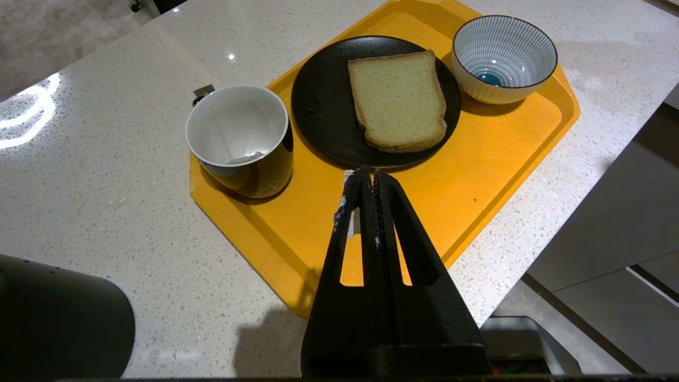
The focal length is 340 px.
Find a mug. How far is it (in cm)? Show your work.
Location: (239, 130)
Edges: (238, 85), (238, 193)
Apparent size = 193 − 85 = 108 px
Physical size ≈ 10.2 cm
Depth = focal length × physical size / apparent size = 340 × 10.2 / 108 = 32.1 cm
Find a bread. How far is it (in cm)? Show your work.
Location: (399, 102)
Edges: (355, 110), (443, 97)
Apparent size = √((443 − 355)² + (110 − 97)²) = 89 px
Physical size ≈ 10.4 cm
Depth = focal length × physical size / apparent size = 340 × 10.4 / 89 = 39.7 cm
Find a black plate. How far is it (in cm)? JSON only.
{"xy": [326, 121], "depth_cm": 41.1}
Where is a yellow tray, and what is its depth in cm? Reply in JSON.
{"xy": [505, 136], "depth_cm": 40.7}
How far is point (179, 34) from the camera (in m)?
0.493
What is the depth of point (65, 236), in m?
0.366
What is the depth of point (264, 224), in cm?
35.8
